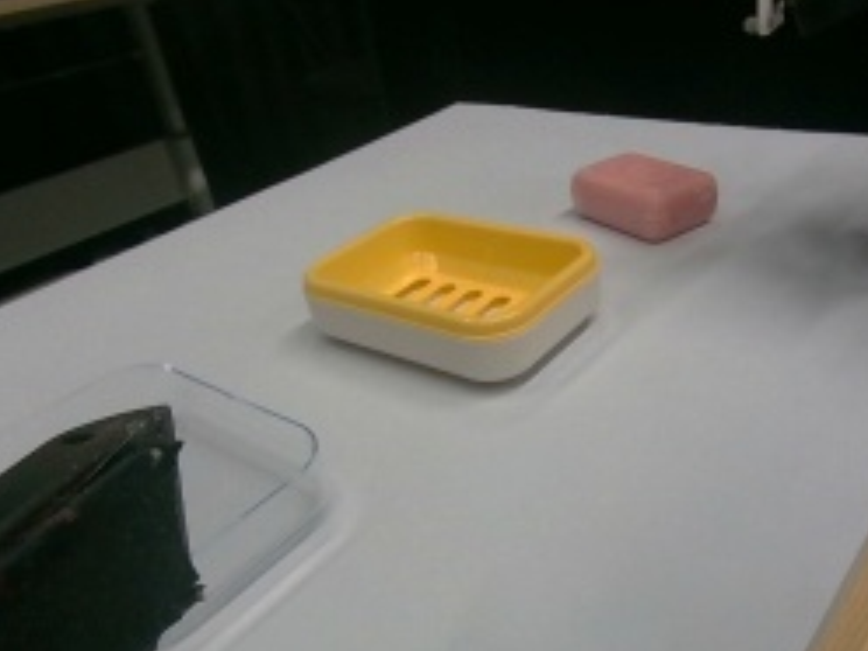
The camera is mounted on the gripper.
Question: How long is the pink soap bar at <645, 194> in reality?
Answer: It comes to about 0.082 m.

